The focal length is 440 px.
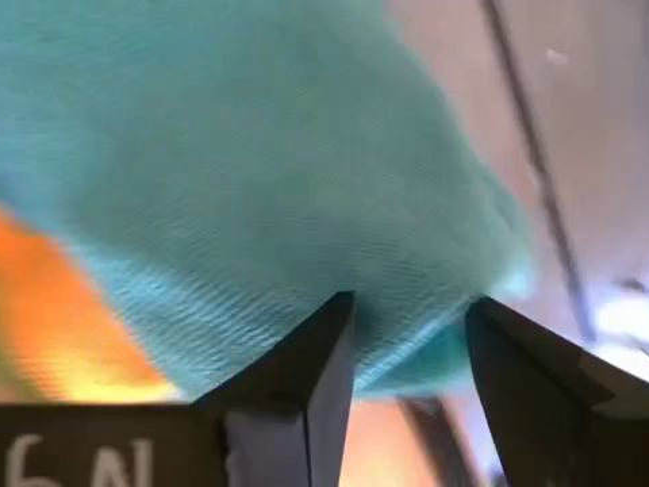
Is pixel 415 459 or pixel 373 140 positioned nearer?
pixel 373 140

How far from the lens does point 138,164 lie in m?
0.129

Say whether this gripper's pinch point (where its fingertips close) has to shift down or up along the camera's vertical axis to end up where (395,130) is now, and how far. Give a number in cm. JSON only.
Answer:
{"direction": "up", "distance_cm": 5.1}

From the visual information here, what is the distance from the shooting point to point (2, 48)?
130 mm

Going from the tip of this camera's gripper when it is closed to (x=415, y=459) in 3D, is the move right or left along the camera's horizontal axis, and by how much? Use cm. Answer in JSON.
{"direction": "right", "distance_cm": 4.3}

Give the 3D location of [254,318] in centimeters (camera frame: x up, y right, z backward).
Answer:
(-1.9, -1.7, -11.3)

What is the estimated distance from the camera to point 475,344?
0.300 feet

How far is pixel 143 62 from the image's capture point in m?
0.131

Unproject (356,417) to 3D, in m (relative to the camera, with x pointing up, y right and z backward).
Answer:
(-0.108, 0.020, -0.271)

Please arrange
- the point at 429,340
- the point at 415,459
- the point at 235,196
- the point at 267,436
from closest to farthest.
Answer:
the point at 267,436 → the point at 429,340 → the point at 235,196 → the point at 415,459

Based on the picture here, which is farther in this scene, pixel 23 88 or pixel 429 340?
pixel 23 88

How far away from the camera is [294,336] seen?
7.8cm

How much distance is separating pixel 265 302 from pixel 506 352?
6.1cm

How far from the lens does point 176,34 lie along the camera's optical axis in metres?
0.131

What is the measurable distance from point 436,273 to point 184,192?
7.2 cm

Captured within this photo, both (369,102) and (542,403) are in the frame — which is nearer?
(542,403)

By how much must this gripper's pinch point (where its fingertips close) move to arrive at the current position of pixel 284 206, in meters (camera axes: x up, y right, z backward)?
(0.029, -0.031, -0.014)

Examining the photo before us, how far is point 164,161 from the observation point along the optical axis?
129mm

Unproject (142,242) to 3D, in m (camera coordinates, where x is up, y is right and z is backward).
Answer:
(0.000, -0.049, -0.123)

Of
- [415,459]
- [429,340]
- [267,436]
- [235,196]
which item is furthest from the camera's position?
[415,459]

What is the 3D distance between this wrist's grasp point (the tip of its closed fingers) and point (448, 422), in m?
0.225

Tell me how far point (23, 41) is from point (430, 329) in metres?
0.137

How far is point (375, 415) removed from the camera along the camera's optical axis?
0.915ft

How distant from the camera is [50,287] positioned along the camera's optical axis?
16.0 cm

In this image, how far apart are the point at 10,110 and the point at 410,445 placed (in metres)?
0.280

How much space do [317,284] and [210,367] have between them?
0.035 m
